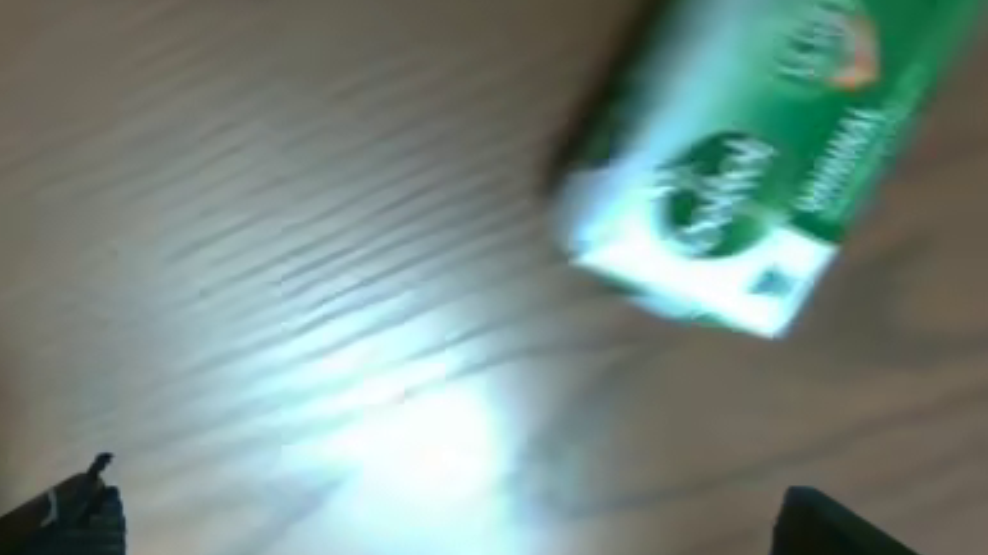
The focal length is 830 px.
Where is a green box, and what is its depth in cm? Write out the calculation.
Position in the image: (781, 95)
Edges: (639, 13), (882, 174)
Size in pixels = √((882 − 639)² + (174 − 13)²) = 291 px
Real size ≈ 6.1 cm
Depth = focal length × real size ÷ size in pixels = 830 × 6.1 ÷ 291 = 17.4 cm
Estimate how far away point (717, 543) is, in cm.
23.8
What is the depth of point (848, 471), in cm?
23.4
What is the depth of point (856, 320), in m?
0.216
